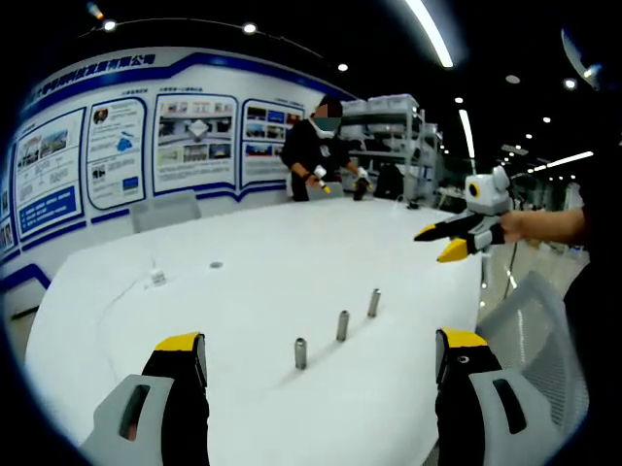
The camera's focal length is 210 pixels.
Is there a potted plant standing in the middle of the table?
No, there isn't.
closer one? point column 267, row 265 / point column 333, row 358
Point column 333, row 358
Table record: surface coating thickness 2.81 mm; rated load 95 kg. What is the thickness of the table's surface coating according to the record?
The table's surface coating is 2.81 mm thick.
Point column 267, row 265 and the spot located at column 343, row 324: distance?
31.1 cm
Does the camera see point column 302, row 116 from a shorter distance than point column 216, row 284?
No
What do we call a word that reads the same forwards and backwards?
A word that reads the same in both directions is called a palindrome.
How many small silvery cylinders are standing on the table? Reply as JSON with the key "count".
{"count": 3}
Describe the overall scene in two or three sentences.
A large white table fills much of the view, with a few small metallic cylinders standing on it and gripper jaws with yellow tips in the foreground. A masked person in dark clothes stands at the far side, and another arm reaches in from the right holding a white and yellow gripper device. Behind the table are blue and white wall panels, shelves and a dark ceiling with bright lights.
